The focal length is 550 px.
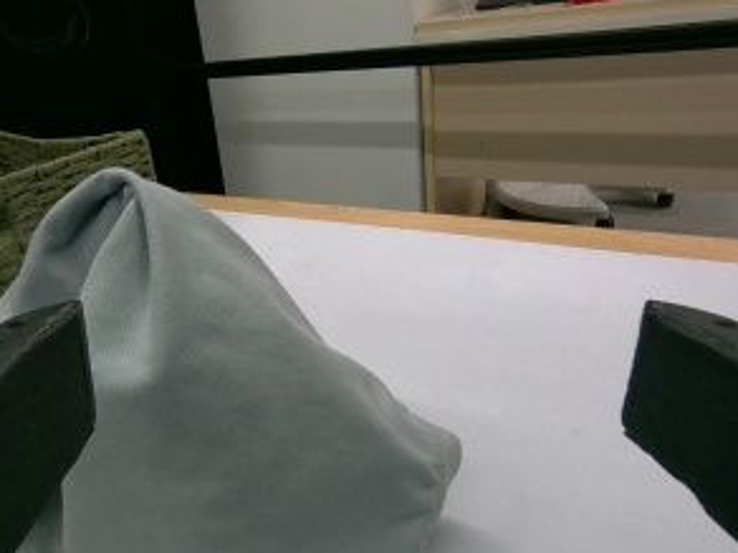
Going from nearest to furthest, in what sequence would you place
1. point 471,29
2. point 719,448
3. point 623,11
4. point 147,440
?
point 719,448 < point 147,440 < point 623,11 < point 471,29

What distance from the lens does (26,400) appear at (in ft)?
0.22

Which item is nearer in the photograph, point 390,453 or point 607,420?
point 390,453

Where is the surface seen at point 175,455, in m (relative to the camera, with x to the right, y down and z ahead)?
(-0.059, 0.055, 0.160)

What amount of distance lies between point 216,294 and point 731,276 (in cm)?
39.4

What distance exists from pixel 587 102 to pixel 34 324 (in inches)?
61.25

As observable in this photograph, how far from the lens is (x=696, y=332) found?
7.5 centimetres

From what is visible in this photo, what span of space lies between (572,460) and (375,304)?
0.18 metres

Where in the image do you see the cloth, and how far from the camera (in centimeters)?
(203, 397), 15.6 centimeters

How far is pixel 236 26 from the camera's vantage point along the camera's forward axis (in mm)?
1696

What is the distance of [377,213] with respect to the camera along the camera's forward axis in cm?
62.3

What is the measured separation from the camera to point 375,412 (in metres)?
0.19

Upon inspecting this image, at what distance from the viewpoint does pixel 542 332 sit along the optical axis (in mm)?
365

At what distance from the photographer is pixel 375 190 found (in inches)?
69.45

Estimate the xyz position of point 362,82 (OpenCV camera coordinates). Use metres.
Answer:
(-0.022, -0.573, 1.631)

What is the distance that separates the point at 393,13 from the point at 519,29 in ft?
1.11

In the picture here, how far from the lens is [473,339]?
361 millimetres
